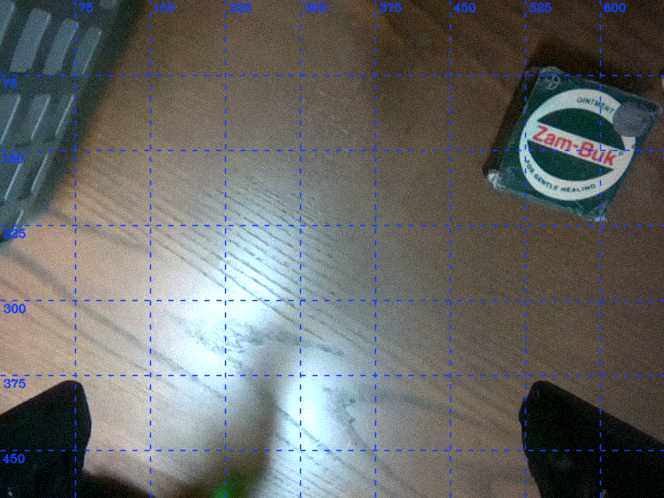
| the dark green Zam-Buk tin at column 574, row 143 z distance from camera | 9.3 inches |
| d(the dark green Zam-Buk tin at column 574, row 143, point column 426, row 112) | 3.1 inches |
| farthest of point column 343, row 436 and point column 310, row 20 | point column 343, row 436 |
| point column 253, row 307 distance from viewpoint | 11.8 inches |
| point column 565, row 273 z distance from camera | 11.0 inches |
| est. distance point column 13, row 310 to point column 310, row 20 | 11.5 inches |
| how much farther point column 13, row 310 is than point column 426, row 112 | 2.1 inches |
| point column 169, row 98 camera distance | 10.6 inches |
